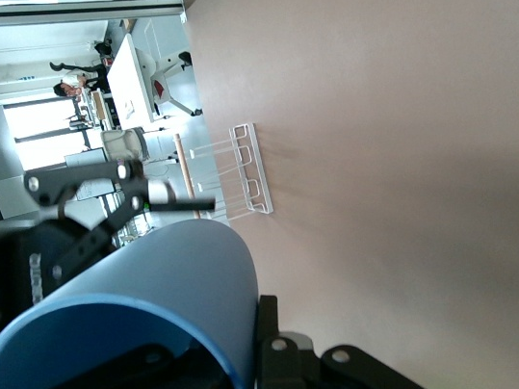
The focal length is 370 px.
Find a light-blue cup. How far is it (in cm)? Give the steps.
Location: (181, 284)
Edge pixels: (19, 315), (255, 315)
Size in the image = 255 − 19 = 236 px
Actual size ≈ 6.9 cm
Depth = focal length × actual size / size in the image = 370 × 6.9 / 236 = 10.8 cm
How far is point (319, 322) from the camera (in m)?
0.872
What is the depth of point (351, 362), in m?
0.107
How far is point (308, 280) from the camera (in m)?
0.861
